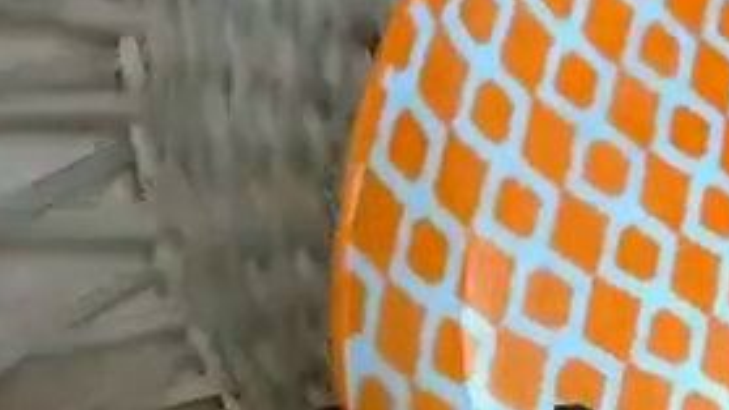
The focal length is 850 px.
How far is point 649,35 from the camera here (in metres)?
0.170

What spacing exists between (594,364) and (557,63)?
0.180 feet

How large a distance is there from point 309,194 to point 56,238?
40 millimetres

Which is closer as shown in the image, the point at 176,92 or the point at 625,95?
the point at 176,92

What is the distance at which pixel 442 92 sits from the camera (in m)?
0.140

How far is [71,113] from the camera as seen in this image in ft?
0.432

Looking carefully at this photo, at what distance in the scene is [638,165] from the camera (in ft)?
0.541

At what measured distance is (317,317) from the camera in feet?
0.453

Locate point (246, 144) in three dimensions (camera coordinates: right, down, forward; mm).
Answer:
(-19, -9, 140)

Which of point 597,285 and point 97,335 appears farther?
point 597,285

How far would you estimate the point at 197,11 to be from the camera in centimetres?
14.1

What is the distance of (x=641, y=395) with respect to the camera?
0.153 meters

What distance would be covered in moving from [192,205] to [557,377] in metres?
0.068

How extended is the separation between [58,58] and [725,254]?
5.11 inches

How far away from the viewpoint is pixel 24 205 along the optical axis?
0.415 ft

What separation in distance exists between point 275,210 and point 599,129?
2.54 inches

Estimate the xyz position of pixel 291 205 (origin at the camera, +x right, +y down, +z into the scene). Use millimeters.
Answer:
(-12, 0, 140)

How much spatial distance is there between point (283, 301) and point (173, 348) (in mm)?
19

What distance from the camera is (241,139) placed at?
14.0 cm

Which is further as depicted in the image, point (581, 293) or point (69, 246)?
point (581, 293)

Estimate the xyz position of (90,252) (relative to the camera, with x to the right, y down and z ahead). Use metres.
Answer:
(-0.042, 0.007, 0.129)
